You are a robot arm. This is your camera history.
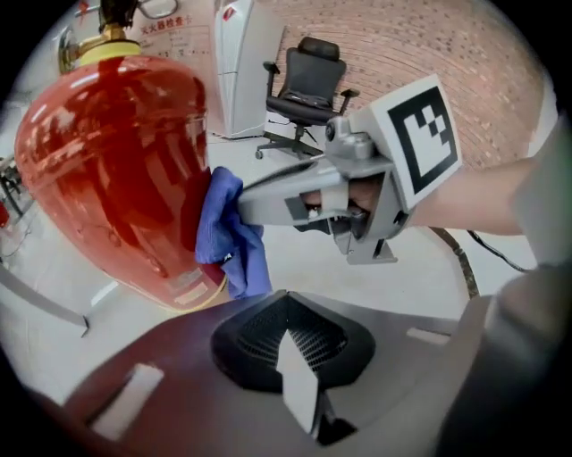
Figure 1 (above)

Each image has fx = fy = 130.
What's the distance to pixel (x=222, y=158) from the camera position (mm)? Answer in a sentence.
In this image, the depth of pixel (x=222, y=158) is roughly 894 mm.
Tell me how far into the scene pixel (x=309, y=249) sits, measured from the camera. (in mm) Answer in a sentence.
The range from the camera to pixel (x=309, y=249) is 496 mm.
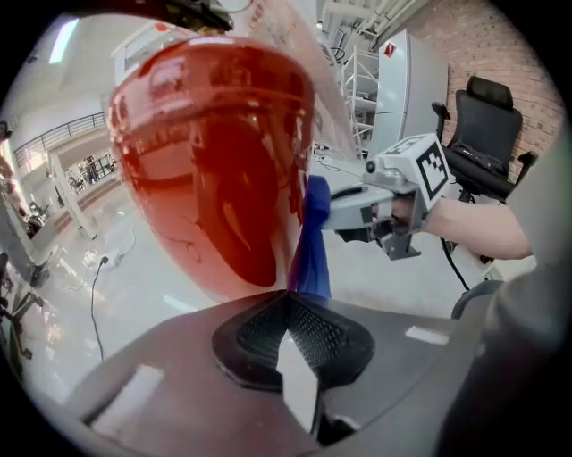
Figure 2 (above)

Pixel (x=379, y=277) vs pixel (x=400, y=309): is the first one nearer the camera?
No.
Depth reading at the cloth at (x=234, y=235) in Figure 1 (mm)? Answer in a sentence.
Seen from the camera, the cloth at (x=234, y=235) in Figure 1 lies at a depth of 134 mm.
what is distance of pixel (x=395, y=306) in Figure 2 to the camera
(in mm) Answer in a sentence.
The camera is separated from pixel (x=395, y=306) in Figure 2 by 299 mm.
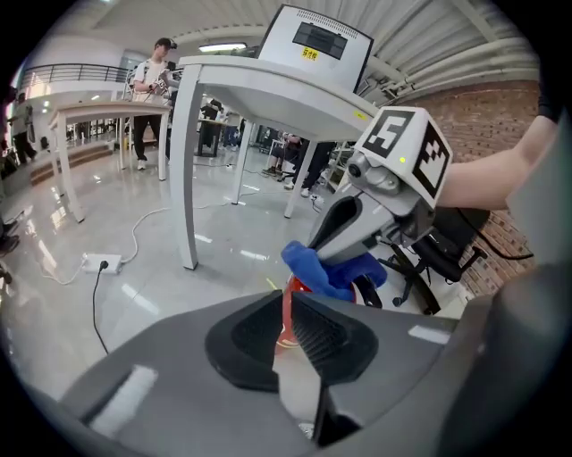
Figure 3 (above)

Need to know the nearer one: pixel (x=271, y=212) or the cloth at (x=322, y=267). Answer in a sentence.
Between pixel (x=271, y=212) and the cloth at (x=322, y=267), the one that comes first in depth is the cloth at (x=322, y=267).
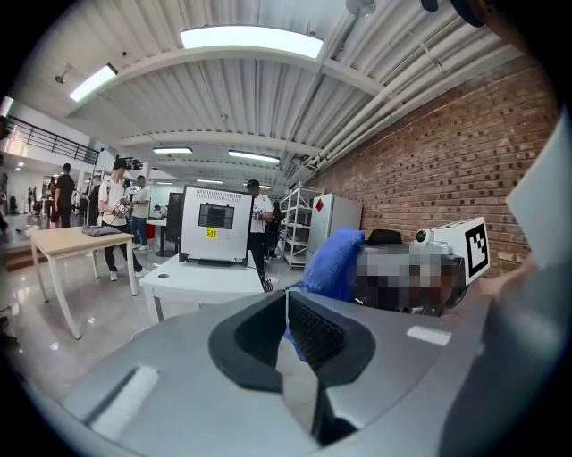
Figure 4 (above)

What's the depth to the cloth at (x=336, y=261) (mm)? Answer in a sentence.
In camera coordinates, the cloth at (x=336, y=261) has a depth of 131 mm.
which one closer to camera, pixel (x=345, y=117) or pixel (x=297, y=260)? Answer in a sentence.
Comparing how far pixel (x=345, y=117) and pixel (x=297, y=260) are from the camera, the nearer is pixel (x=345, y=117).
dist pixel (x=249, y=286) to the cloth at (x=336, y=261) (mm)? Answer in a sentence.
A string stretched from pixel (x=249, y=286) to the cloth at (x=336, y=261) would measure 617 mm.
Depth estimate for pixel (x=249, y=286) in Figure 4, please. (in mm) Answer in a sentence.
Pixel (x=249, y=286) in Figure 4 has a depth from the camera of 636 mm.
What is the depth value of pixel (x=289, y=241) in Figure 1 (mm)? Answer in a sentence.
From where the picture was taken, pixel (x=289, y=241) in Figure 1 is about 501 mm away.
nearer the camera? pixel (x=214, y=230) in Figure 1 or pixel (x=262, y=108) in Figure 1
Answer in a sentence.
Comparing how far pixel (x=214, y=230) in Figure 1 and pixel (x=262, y=108) in Figure 1 are from the camera, the nearer is pixel (x=214, y=230) in Figure 1.
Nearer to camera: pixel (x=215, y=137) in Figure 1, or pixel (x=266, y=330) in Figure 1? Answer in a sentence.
Comparing pixel (x=215, y=137) in Figure 1 with pixel (x=266, y=330) in Figure 1, the nearer to the camera is pixel (x=266, y=330) in Figure 1.
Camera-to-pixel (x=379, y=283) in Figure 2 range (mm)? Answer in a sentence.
The range from the camera to pixel (x=379, y=283) in Figure 2 is 365 mm.
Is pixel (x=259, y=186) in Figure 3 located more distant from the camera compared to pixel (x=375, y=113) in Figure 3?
Yes.
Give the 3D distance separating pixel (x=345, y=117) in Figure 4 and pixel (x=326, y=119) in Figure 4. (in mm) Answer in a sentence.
The estimated distance from pixel (x=326, y=119) in Figure 4 to pixel (x=345, y=117) in Figure 4 is 317 mm.
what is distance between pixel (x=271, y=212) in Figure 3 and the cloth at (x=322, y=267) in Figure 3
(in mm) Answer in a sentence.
Measured point to point, pixel (x=271, y=212) in Figure 3 and the cloth at (x=322, y=267) in Figure 3 are 1136 mm apart.
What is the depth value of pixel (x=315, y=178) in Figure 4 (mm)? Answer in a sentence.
The range from the camera to pixel (x=315, y=178) in Figure 4 is 3763 mm.
